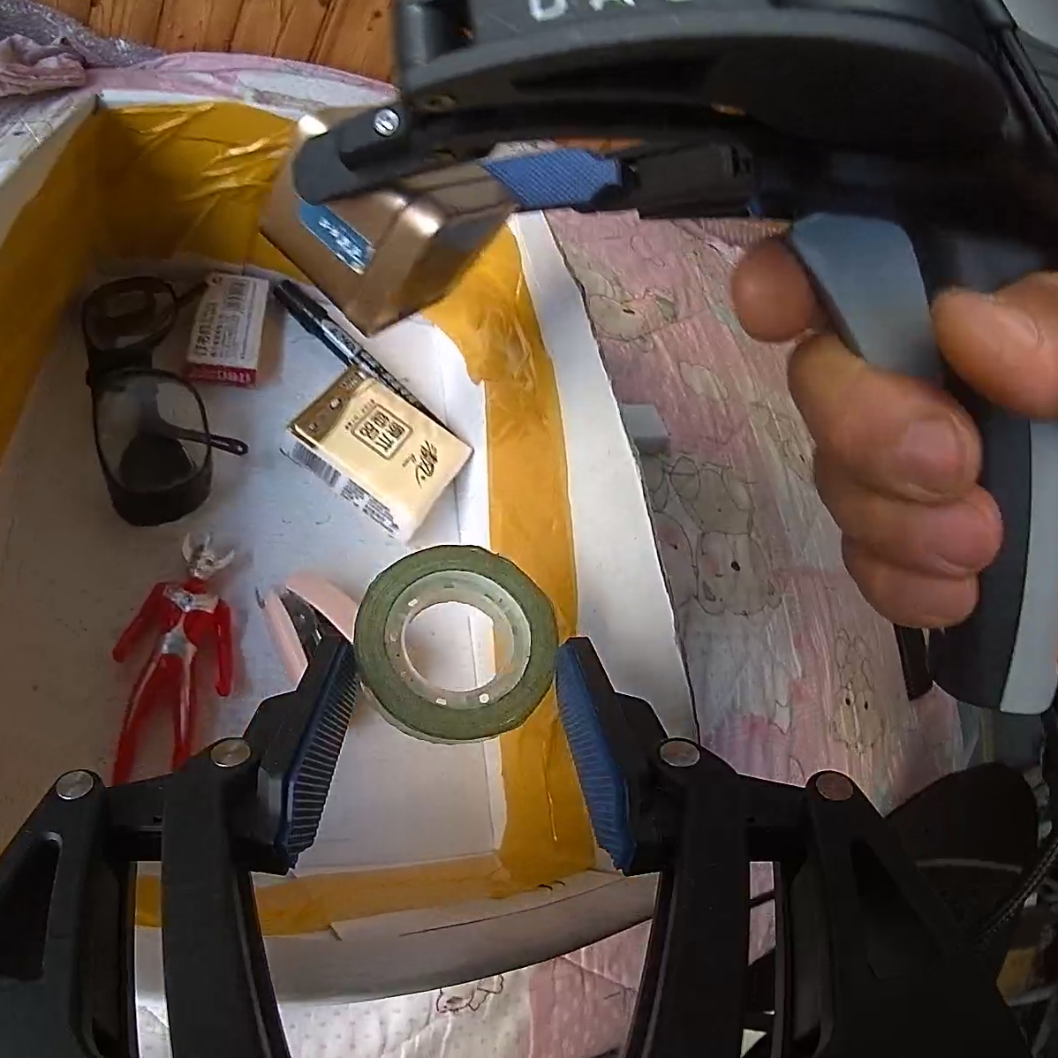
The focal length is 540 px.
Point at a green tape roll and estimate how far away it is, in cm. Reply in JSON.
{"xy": [453, 573], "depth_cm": 13.0}
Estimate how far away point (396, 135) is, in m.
0.086
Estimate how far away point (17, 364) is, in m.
0.169
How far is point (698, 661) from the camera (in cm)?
30.2
